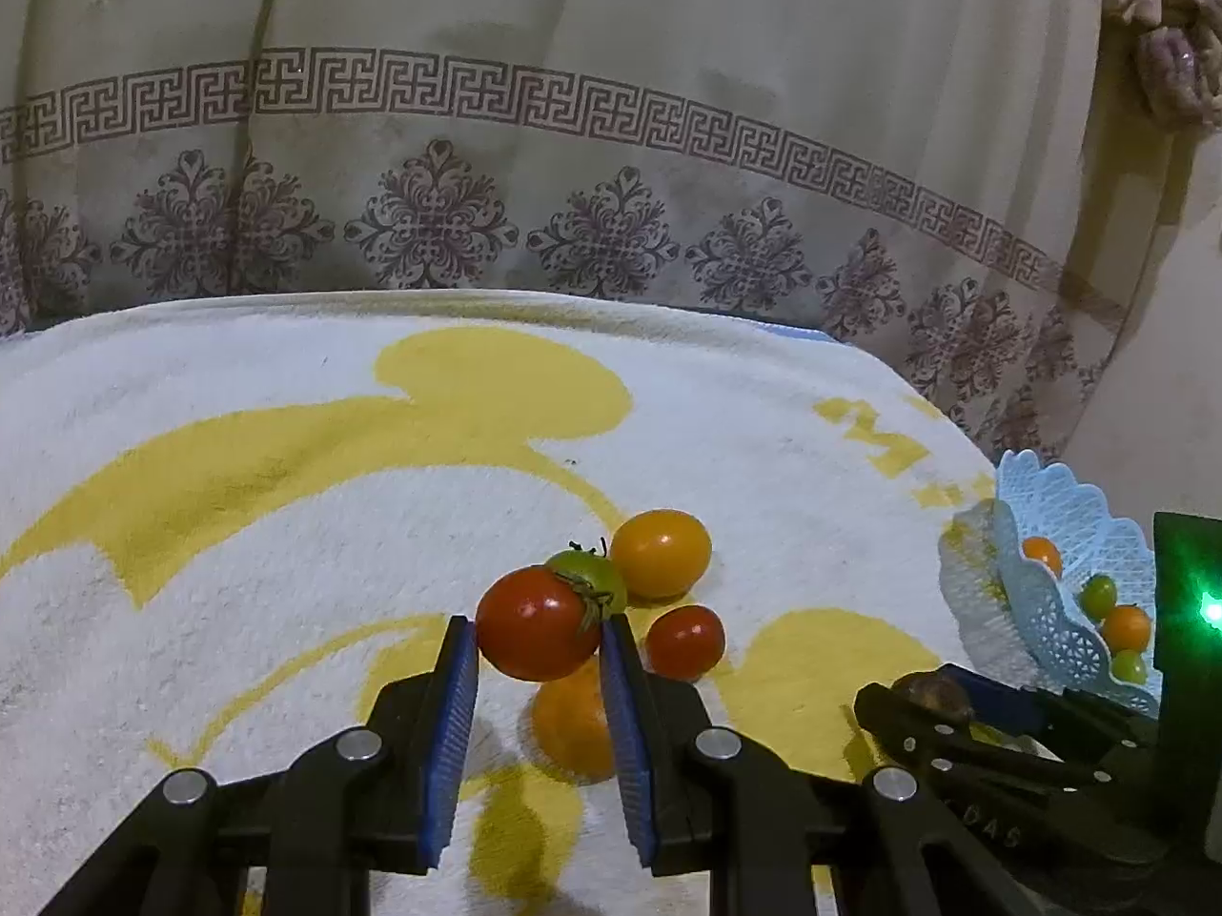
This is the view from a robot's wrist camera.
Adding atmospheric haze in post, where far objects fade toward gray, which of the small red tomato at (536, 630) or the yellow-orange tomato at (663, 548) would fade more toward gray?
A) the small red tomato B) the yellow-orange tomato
B

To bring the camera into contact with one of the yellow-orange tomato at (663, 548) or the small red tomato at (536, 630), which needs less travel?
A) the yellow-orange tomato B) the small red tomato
B

